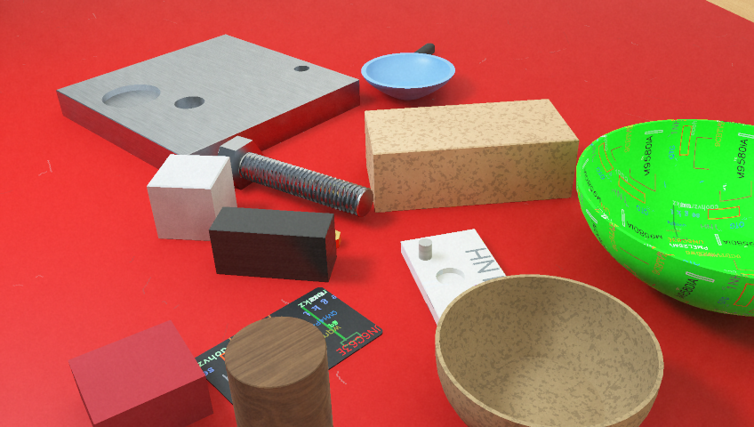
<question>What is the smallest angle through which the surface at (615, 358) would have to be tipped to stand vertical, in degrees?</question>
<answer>~30°</answer>
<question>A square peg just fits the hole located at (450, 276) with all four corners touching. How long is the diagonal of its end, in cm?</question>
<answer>~1.7 cm</answer>
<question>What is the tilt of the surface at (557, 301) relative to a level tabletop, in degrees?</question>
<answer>~79°</answer>
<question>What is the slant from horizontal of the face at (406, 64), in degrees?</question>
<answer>~44°</answer>
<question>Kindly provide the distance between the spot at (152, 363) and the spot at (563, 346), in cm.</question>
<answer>~19.5 cm</answer>
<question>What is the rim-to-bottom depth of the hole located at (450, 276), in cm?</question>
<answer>~0.4 cm</answer>
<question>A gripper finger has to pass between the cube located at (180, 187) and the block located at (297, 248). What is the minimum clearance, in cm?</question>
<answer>~1.1 cm</answer>
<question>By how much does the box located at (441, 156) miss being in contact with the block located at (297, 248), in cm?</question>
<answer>~5.4 cm</answer>
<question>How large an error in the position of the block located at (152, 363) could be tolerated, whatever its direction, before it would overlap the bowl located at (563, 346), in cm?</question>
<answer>~10.3 cm</answer>
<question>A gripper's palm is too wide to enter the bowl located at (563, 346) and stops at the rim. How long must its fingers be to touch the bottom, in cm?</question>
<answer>~3.7 cm</answer>
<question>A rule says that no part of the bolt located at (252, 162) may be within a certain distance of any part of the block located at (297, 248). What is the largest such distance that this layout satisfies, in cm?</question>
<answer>~3.1 cm</answer>
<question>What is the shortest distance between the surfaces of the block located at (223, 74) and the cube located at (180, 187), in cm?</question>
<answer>~2.6 cm</answer>
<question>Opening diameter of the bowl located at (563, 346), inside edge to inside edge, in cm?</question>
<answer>~9.1 cm</answer>
